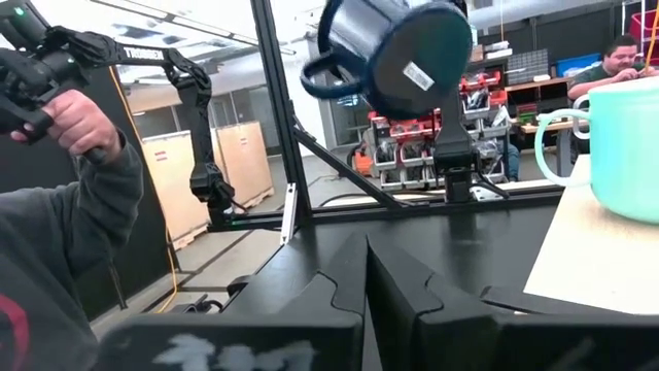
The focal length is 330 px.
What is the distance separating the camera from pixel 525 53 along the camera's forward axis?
3.46m

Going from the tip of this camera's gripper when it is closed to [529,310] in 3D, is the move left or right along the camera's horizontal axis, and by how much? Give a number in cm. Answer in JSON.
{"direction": "right", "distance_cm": 5.6}

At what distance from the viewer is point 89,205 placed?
503 mm

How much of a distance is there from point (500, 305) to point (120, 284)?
2.86 meters

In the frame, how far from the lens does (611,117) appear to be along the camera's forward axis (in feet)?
0.69

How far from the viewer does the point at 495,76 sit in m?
1.85

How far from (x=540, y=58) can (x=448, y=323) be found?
4186 millimetres

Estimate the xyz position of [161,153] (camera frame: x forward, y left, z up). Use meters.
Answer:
(2.993, 1.545, 0.304)

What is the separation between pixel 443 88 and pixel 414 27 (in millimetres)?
54

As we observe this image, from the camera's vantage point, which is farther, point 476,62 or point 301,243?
point 476,62

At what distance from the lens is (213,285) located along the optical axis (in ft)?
8.03

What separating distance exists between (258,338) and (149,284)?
3.04 meters

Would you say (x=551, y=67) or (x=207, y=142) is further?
(x=551, y=67)

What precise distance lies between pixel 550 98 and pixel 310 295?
4098mm

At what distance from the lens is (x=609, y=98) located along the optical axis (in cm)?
21.0

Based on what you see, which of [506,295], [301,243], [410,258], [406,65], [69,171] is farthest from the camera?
[69,171]

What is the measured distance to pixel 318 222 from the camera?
785 mm

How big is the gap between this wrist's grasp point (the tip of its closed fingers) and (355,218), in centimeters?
64.8

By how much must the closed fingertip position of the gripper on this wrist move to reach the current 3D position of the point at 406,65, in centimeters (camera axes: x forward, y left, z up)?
(12.5, -4.2, 10.4)

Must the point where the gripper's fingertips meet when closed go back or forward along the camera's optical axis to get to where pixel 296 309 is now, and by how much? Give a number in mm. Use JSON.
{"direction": "back", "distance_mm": 51}

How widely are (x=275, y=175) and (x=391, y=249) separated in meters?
3.81

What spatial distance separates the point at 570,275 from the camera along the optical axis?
0.604 ft

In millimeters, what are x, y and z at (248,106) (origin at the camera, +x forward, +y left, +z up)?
(4629, 1158, 1116)

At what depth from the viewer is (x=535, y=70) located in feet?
11.22

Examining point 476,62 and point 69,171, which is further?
point 69,171

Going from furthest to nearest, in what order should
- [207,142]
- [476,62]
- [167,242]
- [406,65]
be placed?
[167,242] → [476,62] → [207,142] → [406,65]

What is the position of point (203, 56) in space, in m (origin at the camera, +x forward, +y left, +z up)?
(4.621, 1.796, 1.826)
